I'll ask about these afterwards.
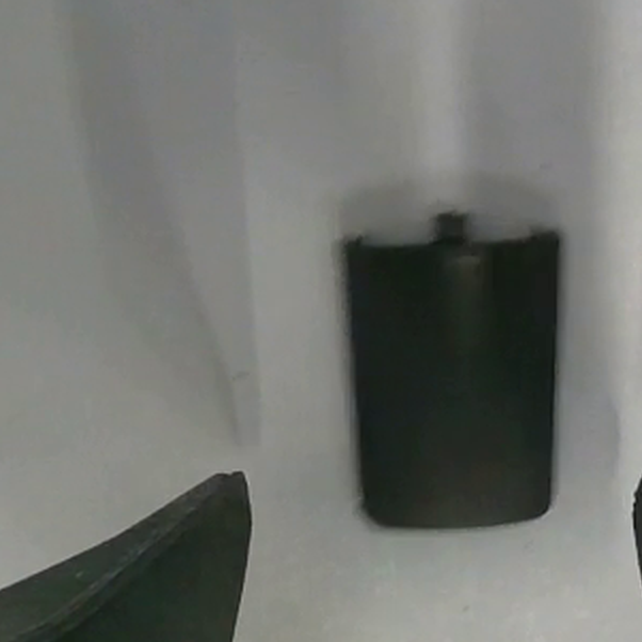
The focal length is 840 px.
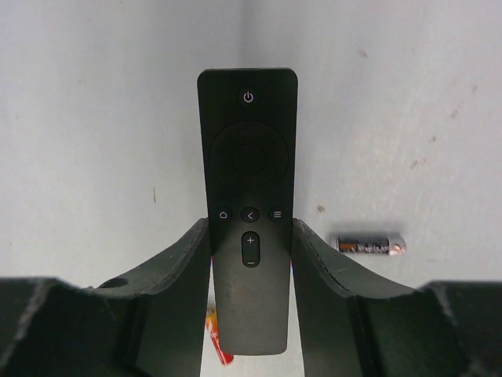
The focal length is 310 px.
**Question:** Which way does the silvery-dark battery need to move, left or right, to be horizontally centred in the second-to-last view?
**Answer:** Left

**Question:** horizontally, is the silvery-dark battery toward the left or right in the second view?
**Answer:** Right

